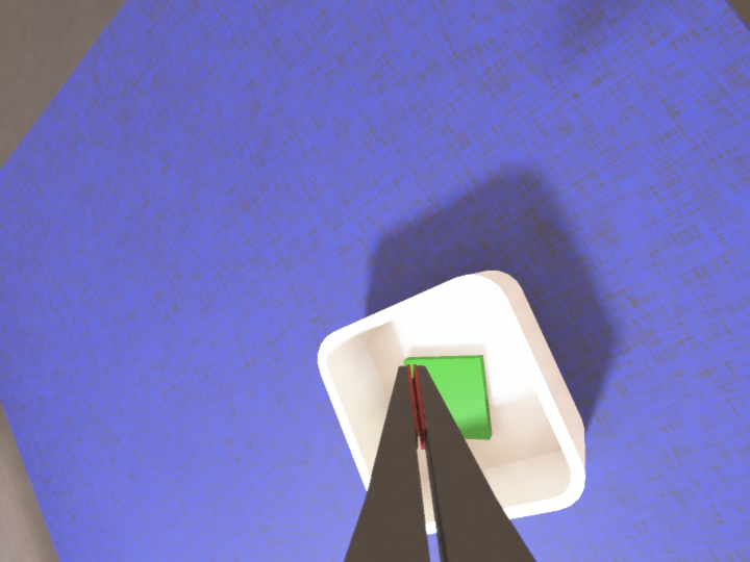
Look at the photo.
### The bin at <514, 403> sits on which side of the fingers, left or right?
right

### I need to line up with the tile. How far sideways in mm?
37 to the right

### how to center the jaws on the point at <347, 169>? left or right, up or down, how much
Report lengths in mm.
29 to the left, 36 up

